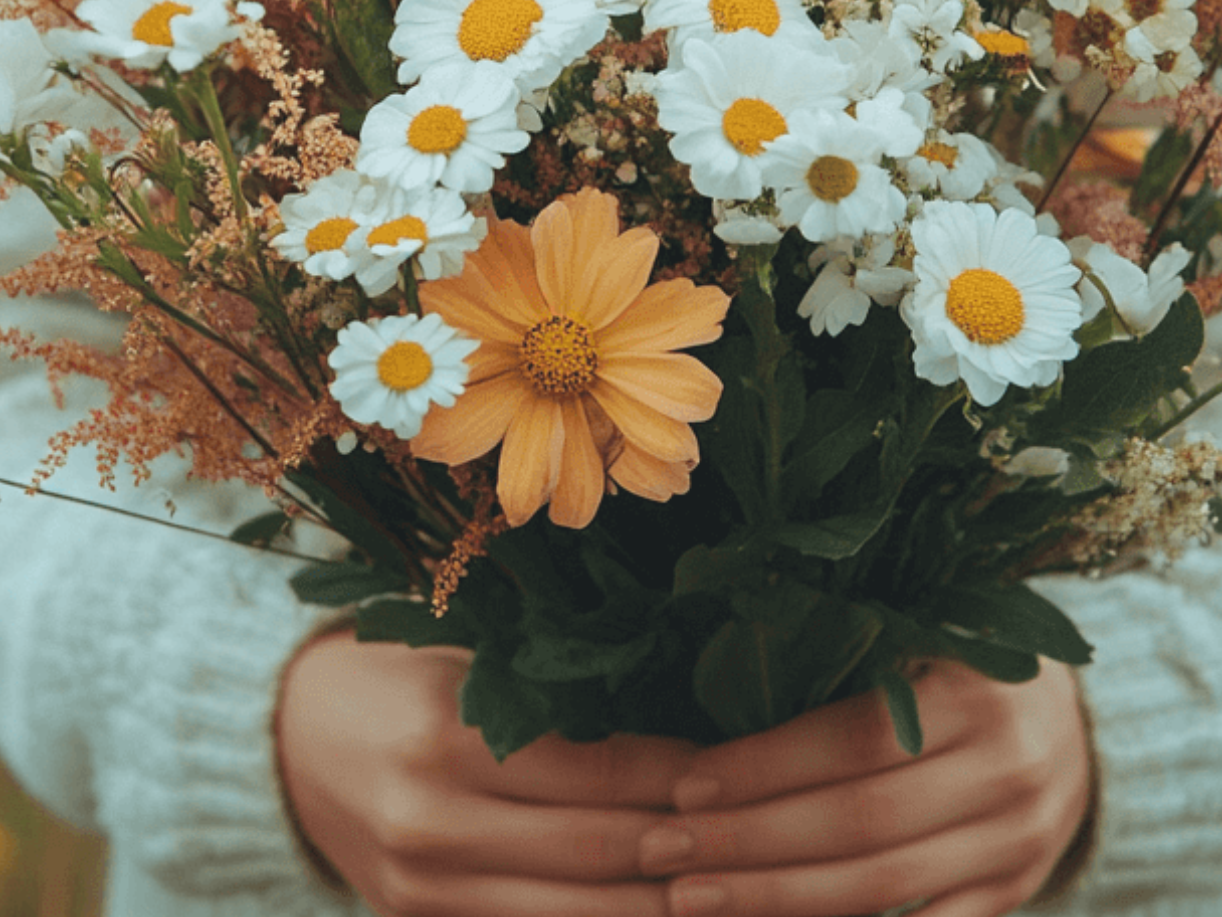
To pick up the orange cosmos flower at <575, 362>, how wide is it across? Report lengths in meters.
0.075
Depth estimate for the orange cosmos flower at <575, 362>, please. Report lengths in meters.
0.570
